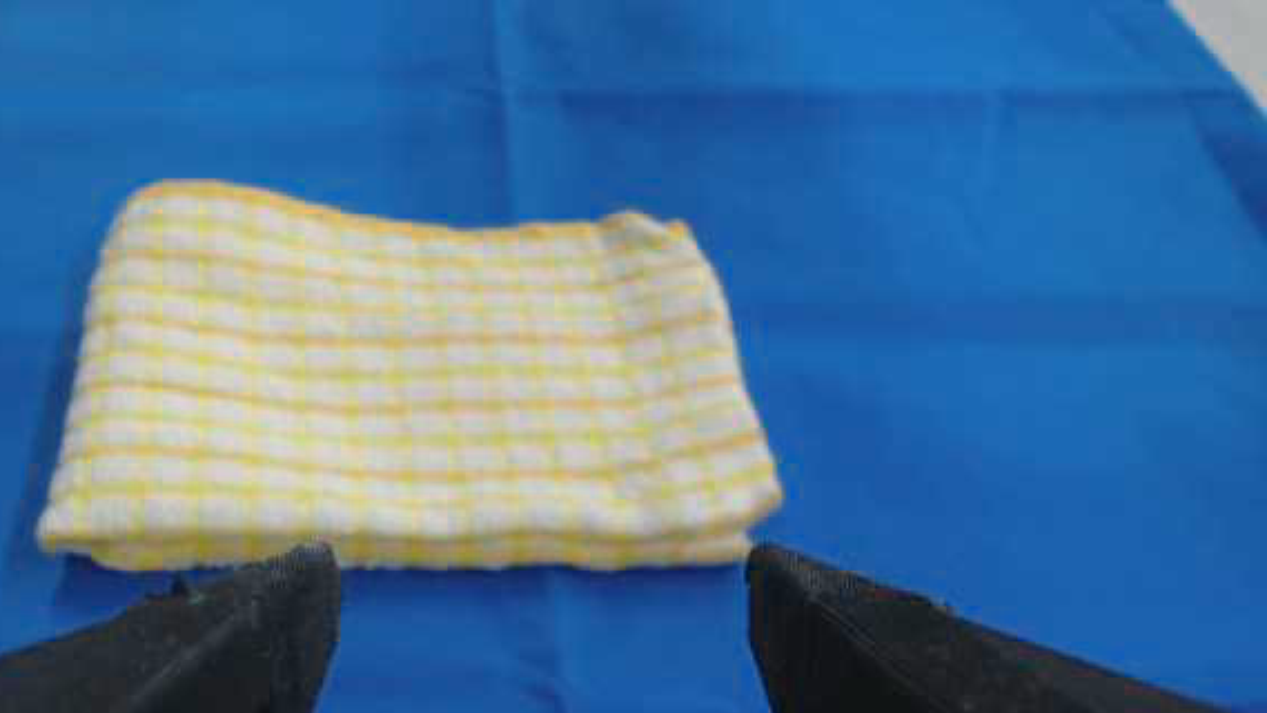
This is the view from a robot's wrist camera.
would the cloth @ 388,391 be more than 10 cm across Yep.
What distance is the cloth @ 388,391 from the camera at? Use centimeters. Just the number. 39.5
